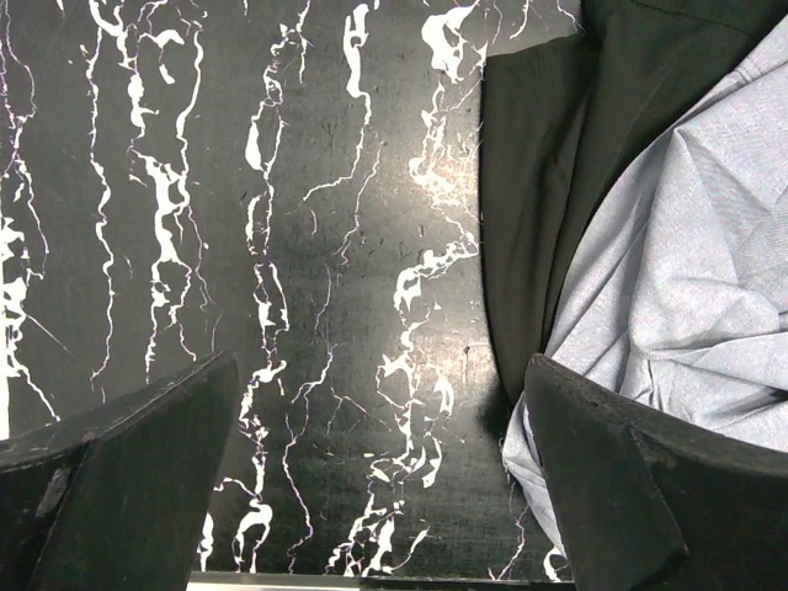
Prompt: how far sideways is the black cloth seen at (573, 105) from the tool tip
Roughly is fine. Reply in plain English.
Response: I'd say 110 millimeters right.

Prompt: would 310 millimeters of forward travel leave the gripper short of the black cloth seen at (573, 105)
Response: no

